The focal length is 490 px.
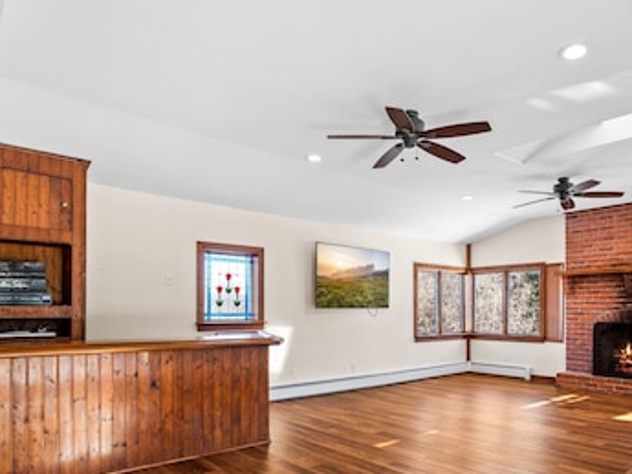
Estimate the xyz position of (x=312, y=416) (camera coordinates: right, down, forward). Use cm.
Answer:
(-2, 208, 542)

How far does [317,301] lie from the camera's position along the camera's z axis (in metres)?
6.82

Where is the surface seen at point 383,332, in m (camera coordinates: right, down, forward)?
(1.13, 1.57, 7.68)

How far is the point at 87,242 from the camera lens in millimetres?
4991

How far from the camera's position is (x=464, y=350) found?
351 inches

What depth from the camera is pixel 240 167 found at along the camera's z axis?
17.5 feet

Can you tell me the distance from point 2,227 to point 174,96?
179 cm

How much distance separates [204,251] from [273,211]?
1070 mm

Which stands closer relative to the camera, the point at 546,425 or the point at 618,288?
the point at 546,425

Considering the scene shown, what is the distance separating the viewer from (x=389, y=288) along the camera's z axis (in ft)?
25.6

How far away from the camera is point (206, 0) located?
271 cm

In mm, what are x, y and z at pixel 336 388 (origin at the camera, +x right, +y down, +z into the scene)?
(318, 2241, 6883)

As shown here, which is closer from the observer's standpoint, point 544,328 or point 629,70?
point 629,70

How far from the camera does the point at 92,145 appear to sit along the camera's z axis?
460 cm

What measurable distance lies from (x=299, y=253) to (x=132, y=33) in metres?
4.09

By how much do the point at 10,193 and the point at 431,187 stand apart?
443 cm

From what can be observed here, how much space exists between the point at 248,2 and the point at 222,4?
0.44 feet

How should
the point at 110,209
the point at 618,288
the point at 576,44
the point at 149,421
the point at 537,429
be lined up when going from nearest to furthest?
the point at 576,44 → the point at 149,421 → the point at 537,429 → the point at 110,209 → the point at 618,288

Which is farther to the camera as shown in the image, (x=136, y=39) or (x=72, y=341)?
(x=72, y=341)

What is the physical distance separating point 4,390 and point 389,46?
3305 millimetres

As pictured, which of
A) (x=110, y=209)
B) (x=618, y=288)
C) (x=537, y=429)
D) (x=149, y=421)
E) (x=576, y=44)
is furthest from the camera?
(x=618, y=288)

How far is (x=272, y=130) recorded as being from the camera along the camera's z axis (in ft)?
14.9

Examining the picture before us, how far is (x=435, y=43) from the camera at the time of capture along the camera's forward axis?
2.99 m
